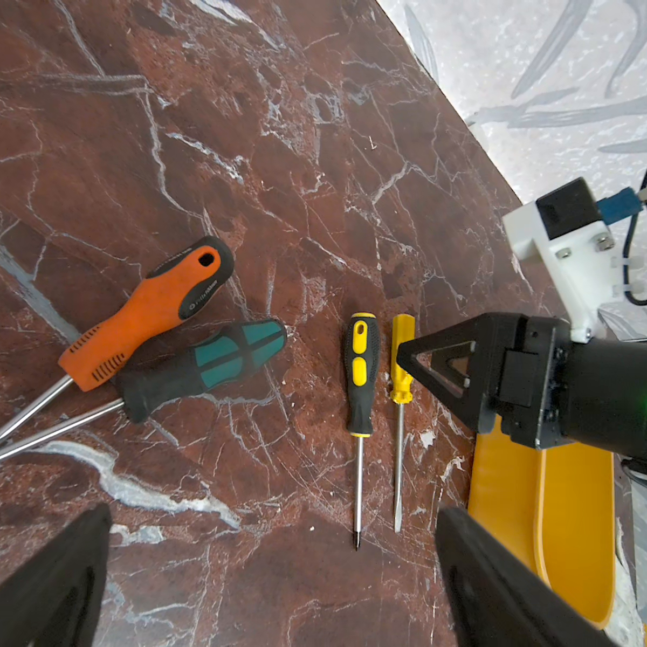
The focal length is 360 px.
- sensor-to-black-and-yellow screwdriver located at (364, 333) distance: 26.2cm.
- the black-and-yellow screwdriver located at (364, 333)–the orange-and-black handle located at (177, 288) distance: 14.2cm.
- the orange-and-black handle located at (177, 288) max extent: 9.6cm.
